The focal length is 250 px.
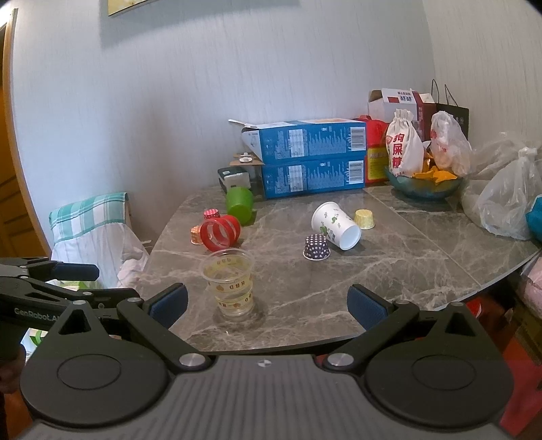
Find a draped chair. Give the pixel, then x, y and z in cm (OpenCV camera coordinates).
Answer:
[95,234], at (-67.9, 2.8, 82.2)

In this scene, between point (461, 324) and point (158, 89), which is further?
point (158, 89)

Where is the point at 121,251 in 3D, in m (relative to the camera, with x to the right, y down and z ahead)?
(-0.554, 0.093, 0.835)

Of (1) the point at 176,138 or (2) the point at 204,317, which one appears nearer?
(2) the point at 204,317

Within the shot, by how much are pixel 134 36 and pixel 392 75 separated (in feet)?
3.368

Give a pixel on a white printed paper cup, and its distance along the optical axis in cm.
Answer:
(336, 224), 42.5 cm

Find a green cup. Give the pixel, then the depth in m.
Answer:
(240,201), 0.572 m

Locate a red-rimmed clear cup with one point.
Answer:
(219,234)

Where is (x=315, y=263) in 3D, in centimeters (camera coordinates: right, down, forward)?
(7.8, 6.1, 41.2)

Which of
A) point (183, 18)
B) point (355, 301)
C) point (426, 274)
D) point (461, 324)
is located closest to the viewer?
point (461, 324)

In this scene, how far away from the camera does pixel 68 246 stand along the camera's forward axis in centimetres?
82.7

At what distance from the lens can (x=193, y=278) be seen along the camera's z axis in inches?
16.39

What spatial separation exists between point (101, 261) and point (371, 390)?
3.446 ft

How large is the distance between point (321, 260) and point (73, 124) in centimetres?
108.2

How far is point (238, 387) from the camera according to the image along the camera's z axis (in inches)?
1.85

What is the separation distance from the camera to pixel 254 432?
0.034 m

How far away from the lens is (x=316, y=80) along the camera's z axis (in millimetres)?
804

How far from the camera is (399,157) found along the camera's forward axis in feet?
1.850

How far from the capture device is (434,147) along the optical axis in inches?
20.73

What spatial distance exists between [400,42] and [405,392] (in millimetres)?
1183

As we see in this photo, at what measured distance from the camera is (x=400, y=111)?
1.844 ft
